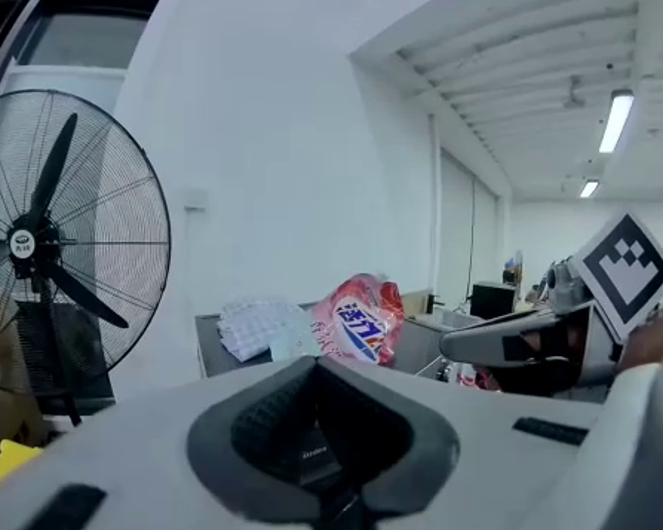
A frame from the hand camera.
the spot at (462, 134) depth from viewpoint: 90.5 in
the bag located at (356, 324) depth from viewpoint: 15.7 in
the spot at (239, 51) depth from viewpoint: 29.3 in
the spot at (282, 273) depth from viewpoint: 41.4 in
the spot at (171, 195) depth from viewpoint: 27.9 in
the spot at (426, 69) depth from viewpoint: 58.6 in
